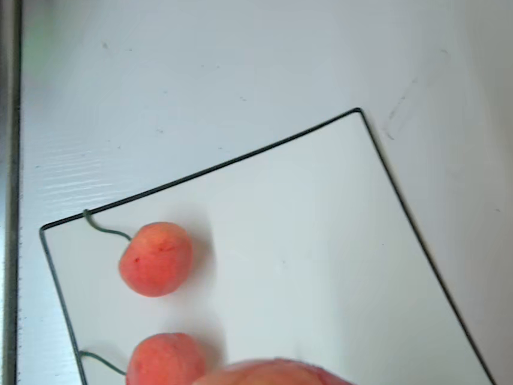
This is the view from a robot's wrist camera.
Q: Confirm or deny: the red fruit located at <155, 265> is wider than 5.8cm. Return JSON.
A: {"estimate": false}
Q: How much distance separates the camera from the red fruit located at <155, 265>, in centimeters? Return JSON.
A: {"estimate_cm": 21.3}
